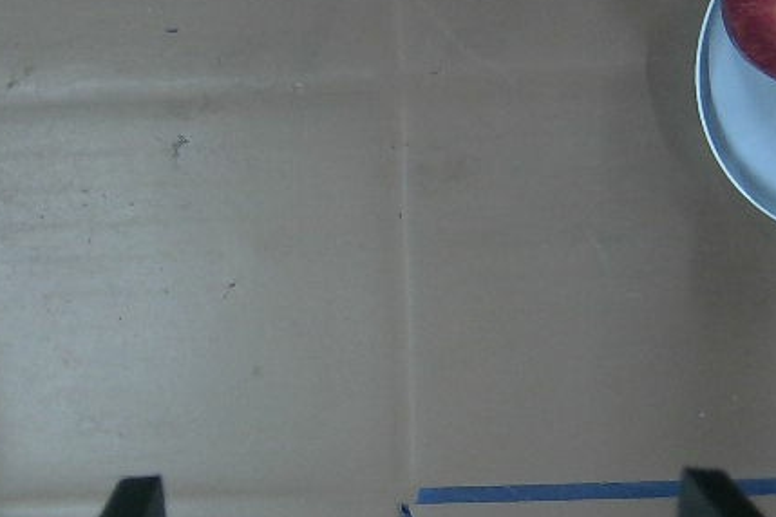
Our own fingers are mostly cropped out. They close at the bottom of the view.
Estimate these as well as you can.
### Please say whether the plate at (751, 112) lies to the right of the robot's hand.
Yes

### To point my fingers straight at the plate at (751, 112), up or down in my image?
Up

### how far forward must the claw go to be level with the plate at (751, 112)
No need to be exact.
About 28 centimetres

